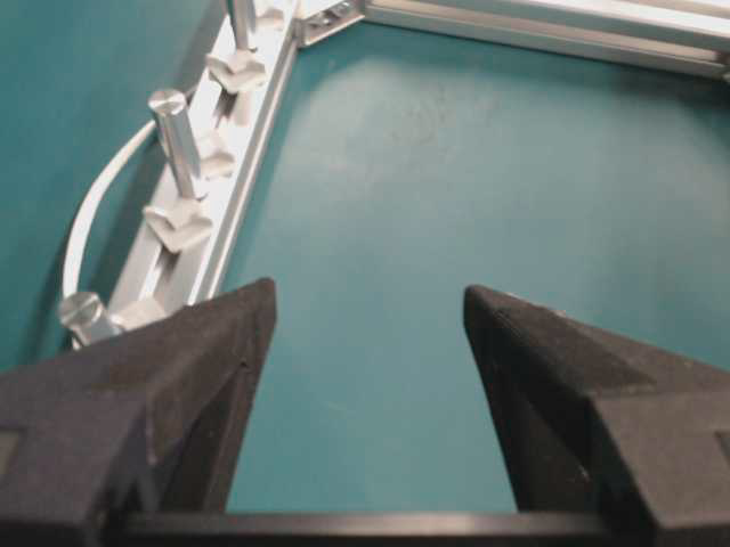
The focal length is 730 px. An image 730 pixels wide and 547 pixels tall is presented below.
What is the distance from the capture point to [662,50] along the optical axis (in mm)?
353

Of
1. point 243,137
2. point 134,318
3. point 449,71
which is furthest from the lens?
point 449,71

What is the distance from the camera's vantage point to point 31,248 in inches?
11.94

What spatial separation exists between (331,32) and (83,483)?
0.30 metres

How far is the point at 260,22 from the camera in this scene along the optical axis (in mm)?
320

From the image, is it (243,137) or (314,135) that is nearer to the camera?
(243,137)

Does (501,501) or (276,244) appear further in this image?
(276,244)

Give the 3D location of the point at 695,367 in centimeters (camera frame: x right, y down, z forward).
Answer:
(4.9, 1.4, 10.4)

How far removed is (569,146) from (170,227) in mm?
187

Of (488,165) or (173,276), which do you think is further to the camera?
(488,165)

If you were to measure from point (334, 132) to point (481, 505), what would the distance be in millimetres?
176

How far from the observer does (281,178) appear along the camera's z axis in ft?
1.06

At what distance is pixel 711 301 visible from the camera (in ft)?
0.99

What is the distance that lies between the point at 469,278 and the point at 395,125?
0.280ft

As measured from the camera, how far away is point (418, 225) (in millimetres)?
316

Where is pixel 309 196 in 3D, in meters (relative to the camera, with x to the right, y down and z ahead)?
(-0.019, -0.032, 0.320)

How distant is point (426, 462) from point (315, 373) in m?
0.05

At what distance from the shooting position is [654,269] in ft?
1.01

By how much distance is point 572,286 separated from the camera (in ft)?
1.00

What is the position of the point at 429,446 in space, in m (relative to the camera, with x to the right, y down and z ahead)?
(0.029, 0.066, 0.270)

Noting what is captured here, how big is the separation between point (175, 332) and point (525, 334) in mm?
59

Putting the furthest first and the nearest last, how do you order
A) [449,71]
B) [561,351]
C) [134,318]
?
[449,71]
[134,318]
[561,351]

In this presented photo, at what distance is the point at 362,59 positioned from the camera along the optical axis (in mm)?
359
